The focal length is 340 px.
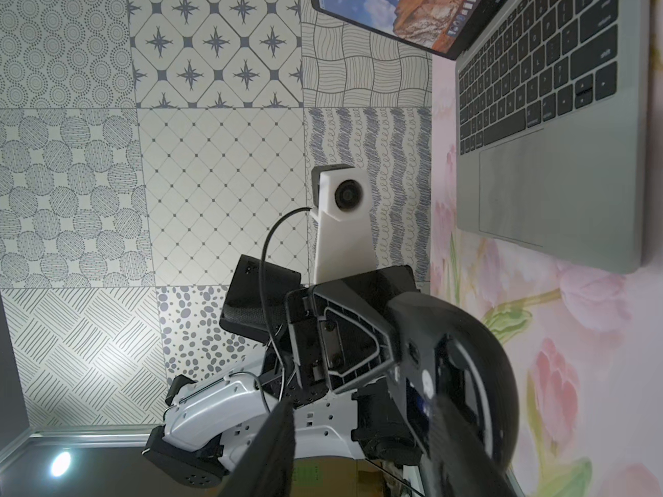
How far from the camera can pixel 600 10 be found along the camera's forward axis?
7.04 inches

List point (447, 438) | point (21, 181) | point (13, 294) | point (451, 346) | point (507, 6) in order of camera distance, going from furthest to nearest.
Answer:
point (13, 294) → point (21, 181) → point (507, 6) → point (451, 346) → point (447, 438)

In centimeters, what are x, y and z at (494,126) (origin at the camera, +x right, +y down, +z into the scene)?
(16.8, -11.7, 33.2)

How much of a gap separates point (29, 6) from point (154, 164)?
0.353 m

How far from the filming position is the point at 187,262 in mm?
786

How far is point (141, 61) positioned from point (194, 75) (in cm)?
10.6

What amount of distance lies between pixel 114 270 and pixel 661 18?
36.14 inches

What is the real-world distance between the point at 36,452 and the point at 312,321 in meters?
1.029

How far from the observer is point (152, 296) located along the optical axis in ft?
2.654

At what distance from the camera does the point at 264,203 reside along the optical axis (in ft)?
2.450

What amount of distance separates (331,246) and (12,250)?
0.868 m

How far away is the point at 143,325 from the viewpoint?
82.7 centimetres

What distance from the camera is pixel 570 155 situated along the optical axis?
216 millimetres

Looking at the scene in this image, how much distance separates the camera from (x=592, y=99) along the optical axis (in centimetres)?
19.2

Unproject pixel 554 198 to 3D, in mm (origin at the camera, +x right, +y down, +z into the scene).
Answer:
(165, -34, 238)

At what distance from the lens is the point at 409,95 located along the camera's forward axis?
26.72 inches

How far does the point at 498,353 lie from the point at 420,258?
0.648m

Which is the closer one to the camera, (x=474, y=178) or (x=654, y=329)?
(x=654, y=329)

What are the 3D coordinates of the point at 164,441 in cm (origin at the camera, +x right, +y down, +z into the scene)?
(-20.1, 21.8, 45.6)

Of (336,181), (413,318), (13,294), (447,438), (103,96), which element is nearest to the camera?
(447,438)

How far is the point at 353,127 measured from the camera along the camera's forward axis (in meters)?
0.700

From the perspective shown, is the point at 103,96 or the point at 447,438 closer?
the point at 447,438

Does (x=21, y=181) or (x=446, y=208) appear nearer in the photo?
(x=446, y=208)
